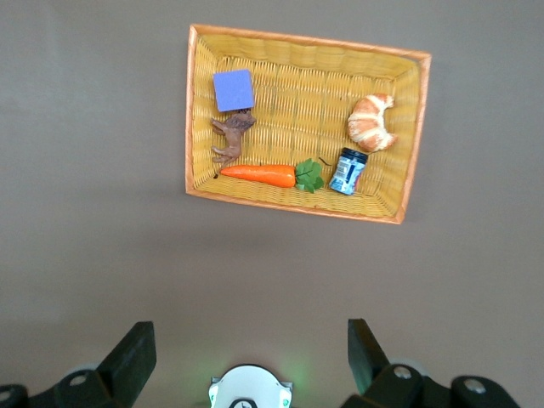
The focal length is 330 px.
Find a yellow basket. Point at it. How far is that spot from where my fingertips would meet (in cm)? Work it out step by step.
Where the fingertips would meet: pixel (252, 325), depth: about 16.4 cm
Yellow basket: pixel (308, 80), depth: about 59.5 cm
Forward = object depth - fingertip depth = 59.5 - 16.4 = 43.1 cm
Right of the fingertips: about 7.4 cm
Down from the fingertips: about -28.7 cm
Straight-line distance = sqrt(forward^2 + right^2 + down^2) = sqrt(43.1^2 + 7.4^2 + (-28.7)^2) = 52.3 cm
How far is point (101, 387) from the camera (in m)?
0.100
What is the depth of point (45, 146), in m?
0.644
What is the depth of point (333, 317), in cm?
68.8
